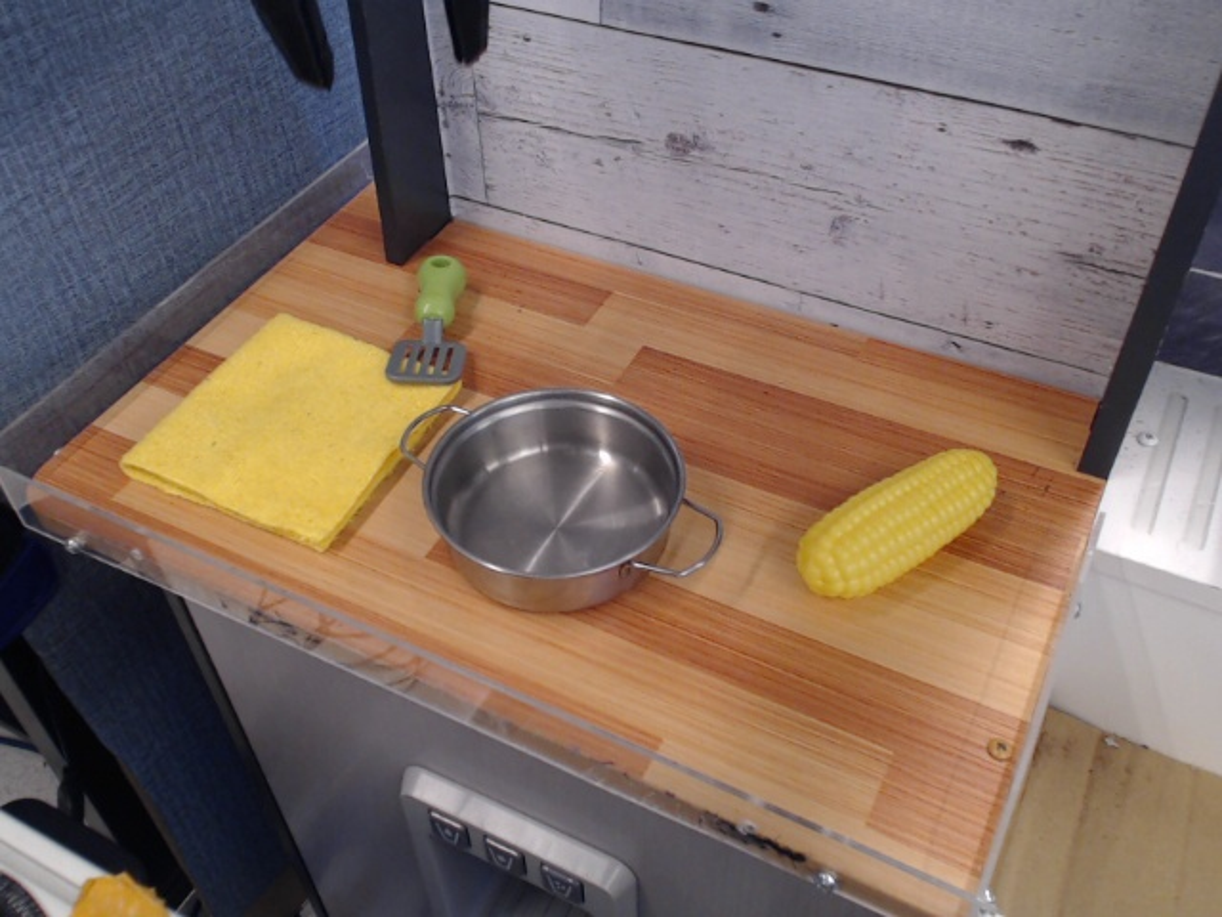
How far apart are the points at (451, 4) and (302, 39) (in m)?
0.052
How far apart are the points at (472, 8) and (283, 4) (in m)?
0.062
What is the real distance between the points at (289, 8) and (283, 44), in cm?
1.4
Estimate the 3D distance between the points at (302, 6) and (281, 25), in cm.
1.0
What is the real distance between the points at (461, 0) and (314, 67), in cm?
5.7
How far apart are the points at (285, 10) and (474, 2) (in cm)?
6.2
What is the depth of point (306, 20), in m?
0.392
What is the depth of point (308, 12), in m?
0.398
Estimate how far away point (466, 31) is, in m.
0.399
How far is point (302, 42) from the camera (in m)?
0.394
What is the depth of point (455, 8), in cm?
39.1
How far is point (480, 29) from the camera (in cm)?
40.1
